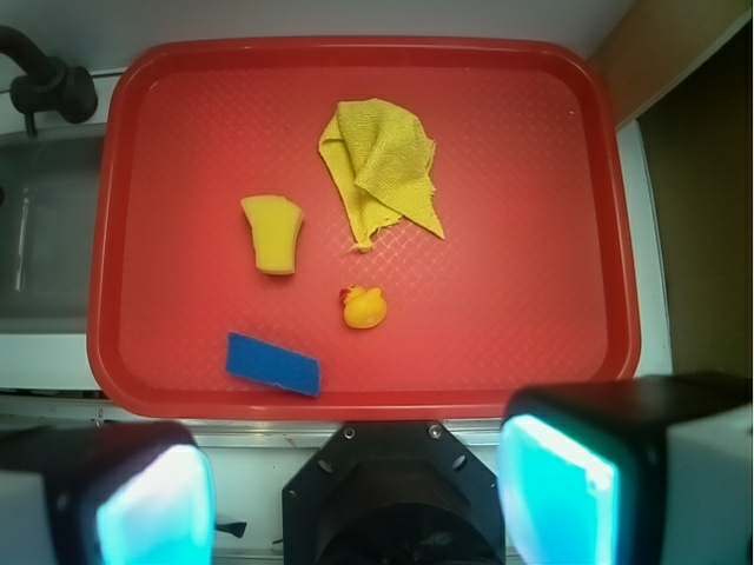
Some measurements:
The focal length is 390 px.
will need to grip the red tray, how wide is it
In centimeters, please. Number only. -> 40.9
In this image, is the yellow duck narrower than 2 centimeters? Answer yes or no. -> No
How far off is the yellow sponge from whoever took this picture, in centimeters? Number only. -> 28.3
